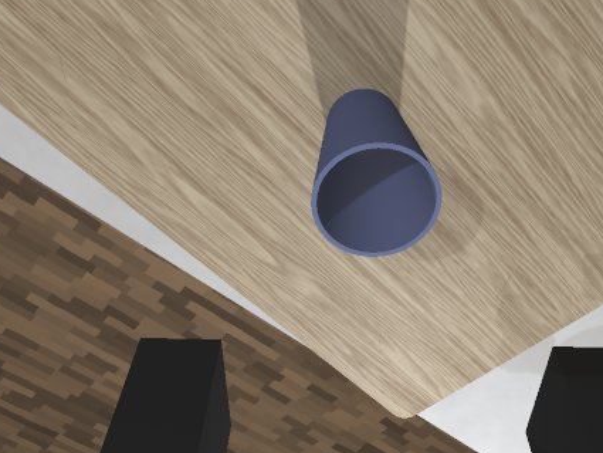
Query: What is the depth gap between the gripper fingertips and the cup, along the approach direction only (inches)? Number only.
Result: 11.2
Query: Along the approach direction, how far is the spot at <422, 273> past the fingertips (inches)? Number only.
Result: 12.5
Query: The spot at <422, 273> is to the right of the end effector, true?
Result: Yes.
